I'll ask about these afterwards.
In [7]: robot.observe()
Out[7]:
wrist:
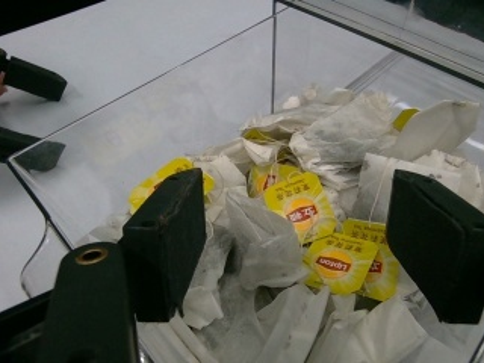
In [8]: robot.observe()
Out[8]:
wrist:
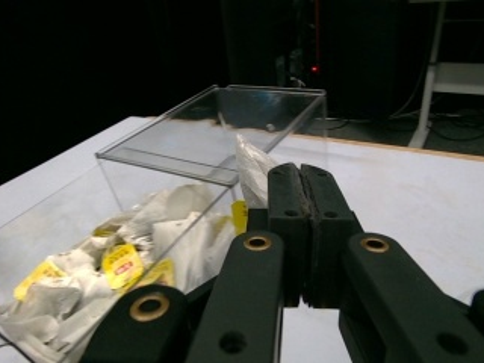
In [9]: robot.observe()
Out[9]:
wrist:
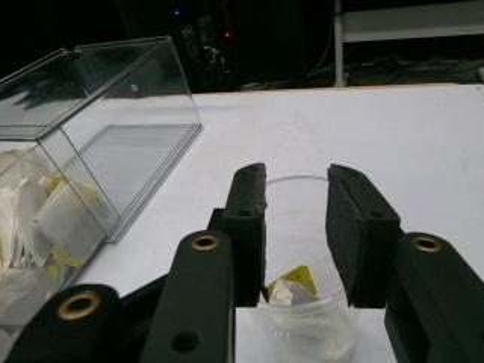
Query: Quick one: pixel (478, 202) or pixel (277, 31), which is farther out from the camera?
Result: pixel (277, 31)
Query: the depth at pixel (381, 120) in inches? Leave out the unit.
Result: 13.6
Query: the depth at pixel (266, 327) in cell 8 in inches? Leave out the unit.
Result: 1.9
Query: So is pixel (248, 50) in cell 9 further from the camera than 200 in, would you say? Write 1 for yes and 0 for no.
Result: 0
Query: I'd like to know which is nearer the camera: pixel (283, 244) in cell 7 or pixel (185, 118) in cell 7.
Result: pixel (283, 244) in cell 7
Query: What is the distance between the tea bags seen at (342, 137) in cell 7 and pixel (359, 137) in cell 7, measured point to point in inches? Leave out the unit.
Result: 0.3
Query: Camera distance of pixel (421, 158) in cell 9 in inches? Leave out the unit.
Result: 11.3
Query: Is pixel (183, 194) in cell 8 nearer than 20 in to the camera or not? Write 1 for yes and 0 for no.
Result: 1
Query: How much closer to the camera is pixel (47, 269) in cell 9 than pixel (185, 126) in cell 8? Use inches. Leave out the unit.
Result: 5.8
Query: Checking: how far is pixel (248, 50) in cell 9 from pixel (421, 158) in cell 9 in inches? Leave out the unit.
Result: 69.0
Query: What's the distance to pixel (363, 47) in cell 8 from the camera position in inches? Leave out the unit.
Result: 60.4
